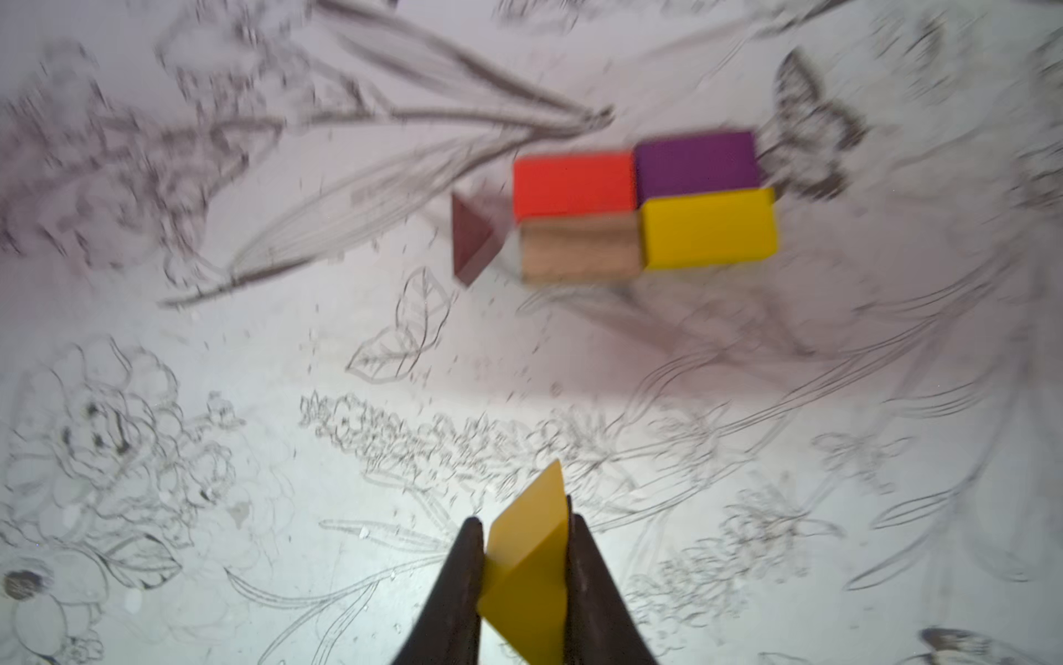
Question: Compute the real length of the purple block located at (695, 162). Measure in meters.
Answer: 0.06 m

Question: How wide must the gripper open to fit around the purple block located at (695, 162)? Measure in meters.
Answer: 0.03 m

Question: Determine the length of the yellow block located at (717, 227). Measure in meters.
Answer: 0.06 m

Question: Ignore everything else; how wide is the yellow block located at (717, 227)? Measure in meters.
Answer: 0.03 m

